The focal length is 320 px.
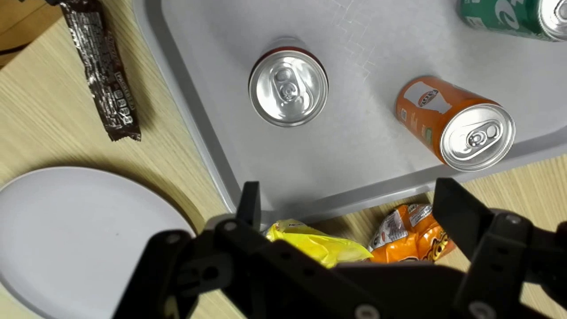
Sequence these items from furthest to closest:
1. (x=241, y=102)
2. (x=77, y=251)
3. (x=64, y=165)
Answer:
1. (x=77, y=251)
2. (x=64, y=165)
3. (x=241, y=102)

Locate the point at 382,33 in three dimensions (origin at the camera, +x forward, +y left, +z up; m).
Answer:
(0.304, -0.091, 0.115)

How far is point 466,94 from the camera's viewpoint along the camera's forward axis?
0.815 ft

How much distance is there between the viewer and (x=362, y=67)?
31.7 cm

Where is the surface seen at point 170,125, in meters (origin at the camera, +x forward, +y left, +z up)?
(0.343, 0.123, 0.033)

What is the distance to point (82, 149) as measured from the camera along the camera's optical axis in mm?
354

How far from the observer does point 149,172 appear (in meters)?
0.37

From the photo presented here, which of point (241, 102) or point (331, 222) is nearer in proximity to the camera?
point (241, 102)

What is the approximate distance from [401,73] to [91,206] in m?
0.38

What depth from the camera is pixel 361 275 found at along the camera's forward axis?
9.0cm

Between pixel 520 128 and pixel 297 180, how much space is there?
24.4 centimetres

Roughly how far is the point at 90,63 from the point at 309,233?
252 mm

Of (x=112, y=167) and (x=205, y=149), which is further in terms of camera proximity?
(x=112, y=167)

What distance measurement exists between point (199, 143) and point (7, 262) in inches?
12.00

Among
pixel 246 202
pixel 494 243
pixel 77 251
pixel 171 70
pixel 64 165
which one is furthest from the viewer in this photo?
pixel 77 251

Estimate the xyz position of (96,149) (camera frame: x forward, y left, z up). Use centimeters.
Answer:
(35.4, 20.8, 0.7)

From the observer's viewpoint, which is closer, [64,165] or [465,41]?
[465,41]

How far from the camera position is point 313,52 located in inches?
12.23

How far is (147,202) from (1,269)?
217 millimetres

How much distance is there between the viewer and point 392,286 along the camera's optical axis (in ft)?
0.28

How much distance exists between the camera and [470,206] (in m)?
0.13

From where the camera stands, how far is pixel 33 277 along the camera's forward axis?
16.56 inches

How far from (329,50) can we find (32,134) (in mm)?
325
